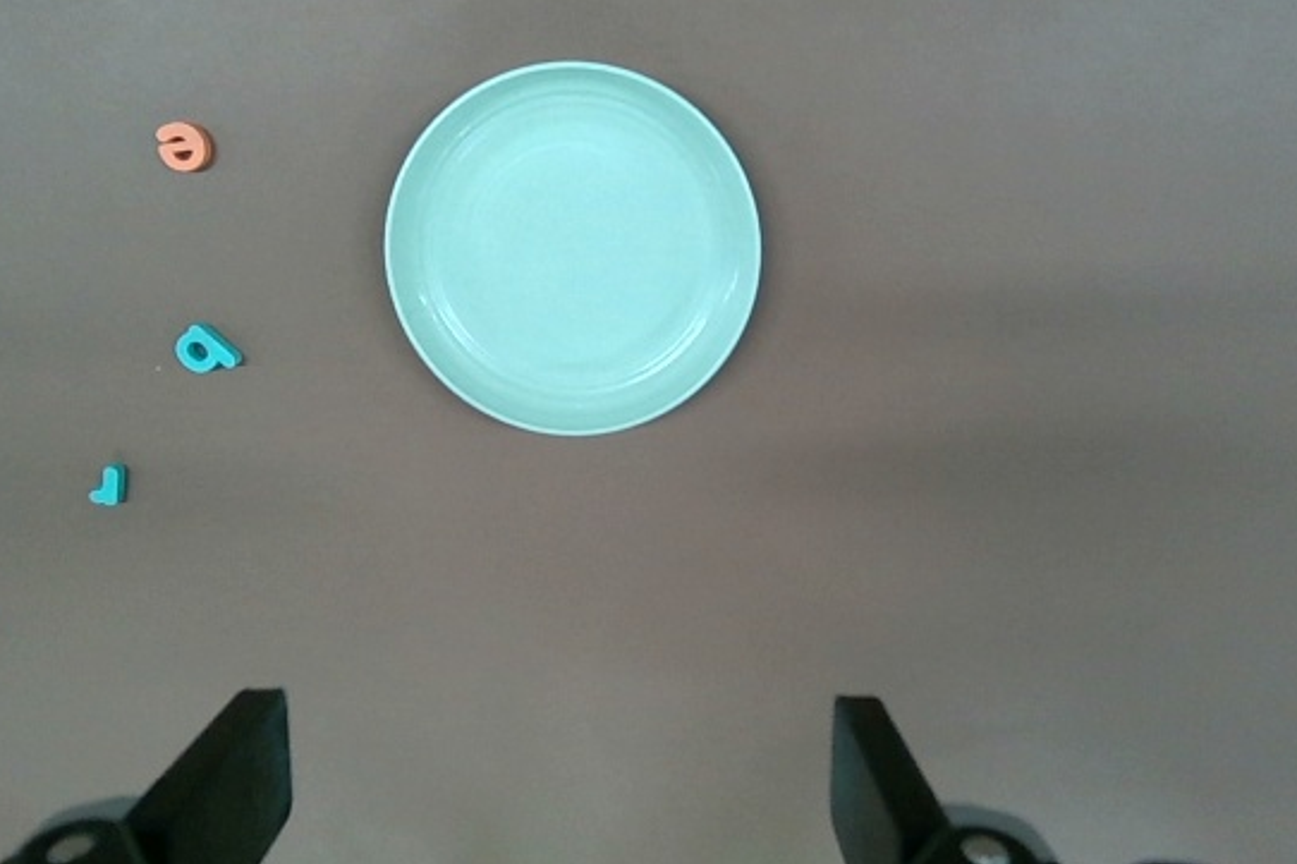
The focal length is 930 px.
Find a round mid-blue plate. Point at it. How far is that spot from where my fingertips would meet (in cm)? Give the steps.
Where the fingertips would meet: at (569, 716), depth ≈ 16.4 cm
Round mid-blue plate: at (573, 245), depth ≈ 50.5 cm
Ahead = object depth − fingertip depth = 50.5 − 16.4 = 34.1 cm
Right of the fingertips ≈ -2.1 cm
Down from the fingertips ≈ -13.3 cm
Total distance = √(ahead² + right² + down²) = √(34.1² + (-2.1)² + (-13.3)²) = 36.7 cm
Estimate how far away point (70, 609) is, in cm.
57.6
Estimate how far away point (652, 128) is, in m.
0.483
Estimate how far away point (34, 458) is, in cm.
54.7
